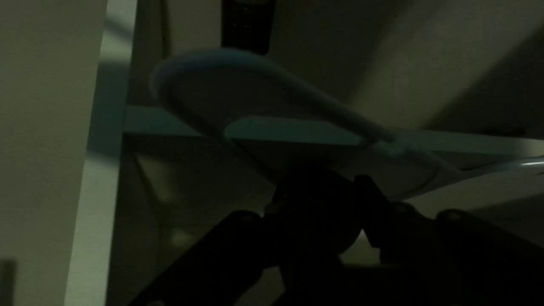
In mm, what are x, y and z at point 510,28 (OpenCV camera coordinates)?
(274, -146, 361)

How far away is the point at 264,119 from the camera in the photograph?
0.490 feet

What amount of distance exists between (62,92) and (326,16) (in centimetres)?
37.8

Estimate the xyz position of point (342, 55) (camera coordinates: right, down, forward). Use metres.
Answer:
(0.087, -0.125, 0.390)

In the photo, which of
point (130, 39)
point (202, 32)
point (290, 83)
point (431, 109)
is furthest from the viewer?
point (431, 109)

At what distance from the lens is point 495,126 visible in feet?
2.081

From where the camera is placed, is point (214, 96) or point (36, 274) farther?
point (36, 274)

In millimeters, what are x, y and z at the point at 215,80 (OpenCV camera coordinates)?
(-16, -20, 86)

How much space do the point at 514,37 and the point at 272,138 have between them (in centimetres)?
39.3

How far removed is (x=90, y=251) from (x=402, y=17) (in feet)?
1.161

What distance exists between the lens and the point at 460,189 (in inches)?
13.63

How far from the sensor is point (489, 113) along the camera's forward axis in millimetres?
576

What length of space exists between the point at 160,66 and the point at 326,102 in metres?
0.052

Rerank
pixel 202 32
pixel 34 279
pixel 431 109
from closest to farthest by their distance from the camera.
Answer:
pixel 202 32 < pixel 34 279 < pixel 431 109

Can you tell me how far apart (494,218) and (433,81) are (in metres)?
0.324

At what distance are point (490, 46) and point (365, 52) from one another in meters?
0.157

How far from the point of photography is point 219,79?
0.086 m

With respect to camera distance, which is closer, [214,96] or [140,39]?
[214,96]

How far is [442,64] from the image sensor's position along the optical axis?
0.424 metres

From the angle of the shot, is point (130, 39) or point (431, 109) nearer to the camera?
point (130, 39)

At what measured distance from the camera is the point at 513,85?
48.5 cm

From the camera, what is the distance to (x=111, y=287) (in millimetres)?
122

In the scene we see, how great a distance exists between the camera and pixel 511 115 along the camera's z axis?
0.588 meters
